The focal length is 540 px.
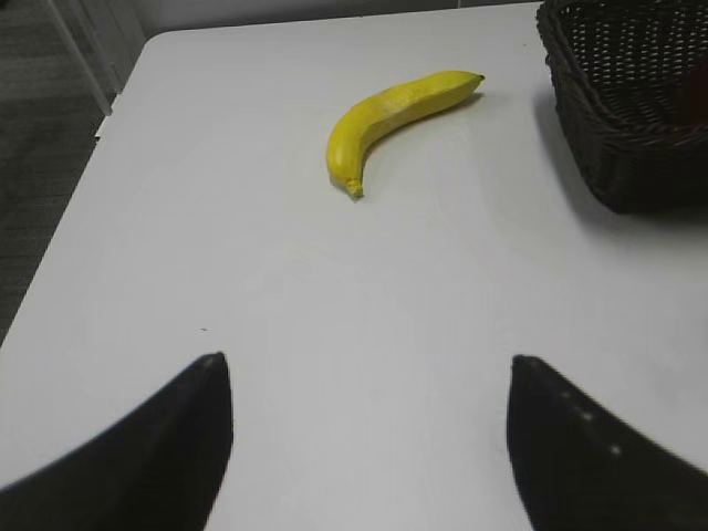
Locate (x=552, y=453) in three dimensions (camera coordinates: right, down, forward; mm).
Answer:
(34, 35, 93)

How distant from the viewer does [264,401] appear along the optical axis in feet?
1.103

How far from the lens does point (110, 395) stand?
0.349m

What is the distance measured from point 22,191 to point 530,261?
4.775 ft

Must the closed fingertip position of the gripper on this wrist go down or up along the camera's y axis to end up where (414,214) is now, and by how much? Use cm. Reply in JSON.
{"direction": "up", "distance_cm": 6.1}

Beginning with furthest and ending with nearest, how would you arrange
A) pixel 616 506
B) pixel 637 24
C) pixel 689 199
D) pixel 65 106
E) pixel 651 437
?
1. pixel 65 106
2. pixel 637 24
3. pixel 689 199
4. pixel 651 437
5. pixel 616 506

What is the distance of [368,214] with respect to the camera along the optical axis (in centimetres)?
42.6

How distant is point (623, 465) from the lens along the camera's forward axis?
0.075 metres

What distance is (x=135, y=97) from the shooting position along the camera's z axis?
559mm

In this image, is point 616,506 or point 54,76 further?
point 54,76

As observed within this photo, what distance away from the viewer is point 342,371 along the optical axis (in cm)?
34.4

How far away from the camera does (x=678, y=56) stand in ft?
1.566

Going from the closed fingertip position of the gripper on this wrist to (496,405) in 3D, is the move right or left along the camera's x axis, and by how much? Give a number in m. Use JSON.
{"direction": "right", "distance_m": 0.080}

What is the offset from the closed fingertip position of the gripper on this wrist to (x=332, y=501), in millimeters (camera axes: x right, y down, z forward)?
(-14, 102, 176)

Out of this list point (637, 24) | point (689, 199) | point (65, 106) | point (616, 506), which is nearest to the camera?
point (616, 506)

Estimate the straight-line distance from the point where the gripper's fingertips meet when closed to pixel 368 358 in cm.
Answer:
23.0

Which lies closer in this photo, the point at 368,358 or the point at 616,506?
the point at 616,506

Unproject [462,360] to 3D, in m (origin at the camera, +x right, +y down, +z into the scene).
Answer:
(0.068, 0.070, 0.340)

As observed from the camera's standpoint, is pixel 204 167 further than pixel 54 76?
No

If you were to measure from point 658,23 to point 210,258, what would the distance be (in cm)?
42.0

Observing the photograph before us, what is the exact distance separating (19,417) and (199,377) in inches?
12.36

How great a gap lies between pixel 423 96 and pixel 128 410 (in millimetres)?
337

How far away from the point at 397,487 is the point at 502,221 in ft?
0.673

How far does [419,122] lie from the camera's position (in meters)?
0.492

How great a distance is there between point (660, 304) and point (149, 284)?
351 mm

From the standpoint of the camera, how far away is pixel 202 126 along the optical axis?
0.518 metres

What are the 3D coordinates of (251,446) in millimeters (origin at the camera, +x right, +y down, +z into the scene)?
(-60, 116, 319)
